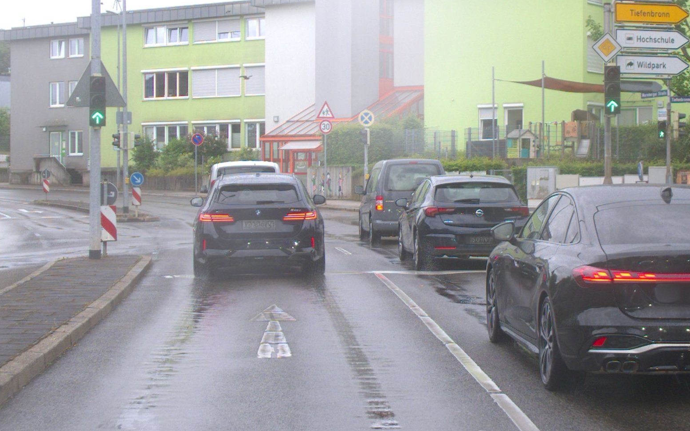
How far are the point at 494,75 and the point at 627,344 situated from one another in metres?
64.8

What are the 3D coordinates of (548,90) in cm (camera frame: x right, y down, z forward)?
(965, -588, 7200)

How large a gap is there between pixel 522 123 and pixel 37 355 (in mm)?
63177

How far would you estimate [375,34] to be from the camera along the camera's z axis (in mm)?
76765

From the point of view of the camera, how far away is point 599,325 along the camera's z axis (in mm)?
9573

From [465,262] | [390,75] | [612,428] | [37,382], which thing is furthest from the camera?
[390,75]

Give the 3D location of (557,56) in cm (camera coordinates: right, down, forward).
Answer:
(1002, -743, 7165)

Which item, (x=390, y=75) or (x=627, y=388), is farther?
(x=390, y=75)

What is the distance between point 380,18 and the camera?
77215mm

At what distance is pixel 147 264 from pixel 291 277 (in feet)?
8.99

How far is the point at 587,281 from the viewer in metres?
9.73

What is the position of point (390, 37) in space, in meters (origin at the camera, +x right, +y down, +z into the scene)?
(2.32, -9.07, 77.93)

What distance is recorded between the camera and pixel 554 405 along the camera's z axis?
9.82m

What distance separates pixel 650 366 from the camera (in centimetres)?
957

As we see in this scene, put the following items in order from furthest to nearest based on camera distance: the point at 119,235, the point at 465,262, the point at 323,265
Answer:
the point at 119,235 > the point at 465,262 > the point at 323,265

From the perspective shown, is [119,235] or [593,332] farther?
[119,235]

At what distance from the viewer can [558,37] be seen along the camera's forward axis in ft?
235

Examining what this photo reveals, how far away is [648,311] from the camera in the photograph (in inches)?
377

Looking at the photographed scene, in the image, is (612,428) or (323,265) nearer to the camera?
(612,428)

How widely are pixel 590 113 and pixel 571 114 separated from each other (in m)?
5.36

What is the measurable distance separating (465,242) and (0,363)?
1220cm

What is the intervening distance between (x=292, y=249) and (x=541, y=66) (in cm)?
5270

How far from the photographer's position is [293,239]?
20888 mm
